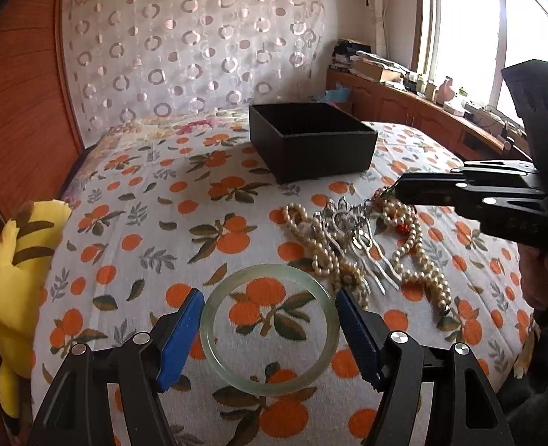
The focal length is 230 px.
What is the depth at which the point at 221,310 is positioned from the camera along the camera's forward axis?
146 mm

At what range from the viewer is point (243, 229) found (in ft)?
0.663

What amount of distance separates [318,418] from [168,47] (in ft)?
7.232

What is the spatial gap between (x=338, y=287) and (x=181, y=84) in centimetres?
211.0

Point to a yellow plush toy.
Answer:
[20, 261]

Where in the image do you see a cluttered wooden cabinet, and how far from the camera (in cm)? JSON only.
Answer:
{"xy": [403, 98], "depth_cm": 126.9}

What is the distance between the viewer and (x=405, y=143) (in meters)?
0.380

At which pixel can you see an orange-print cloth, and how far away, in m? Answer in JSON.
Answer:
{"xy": [157, 216], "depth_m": 0.211}

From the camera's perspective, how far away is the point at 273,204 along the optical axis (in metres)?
0.228

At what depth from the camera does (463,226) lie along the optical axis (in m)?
0.217

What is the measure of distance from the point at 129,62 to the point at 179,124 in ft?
3.475

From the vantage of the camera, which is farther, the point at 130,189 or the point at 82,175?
the point at 82,175

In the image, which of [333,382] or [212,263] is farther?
[212,263]

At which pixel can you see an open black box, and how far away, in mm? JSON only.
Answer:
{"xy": [311, 142], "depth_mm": 227}

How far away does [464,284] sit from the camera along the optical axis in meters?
0.159

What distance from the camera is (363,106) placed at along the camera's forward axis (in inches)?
65.89

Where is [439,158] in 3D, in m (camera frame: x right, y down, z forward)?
(0.317, -0.125, 0.353)

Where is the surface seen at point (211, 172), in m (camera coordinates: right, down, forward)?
(-0.074, -0.060, 0.268)

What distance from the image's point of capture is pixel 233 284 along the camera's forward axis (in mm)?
122

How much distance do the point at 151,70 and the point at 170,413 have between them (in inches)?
85.54

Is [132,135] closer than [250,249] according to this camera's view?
No

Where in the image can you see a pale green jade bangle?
(268,330)
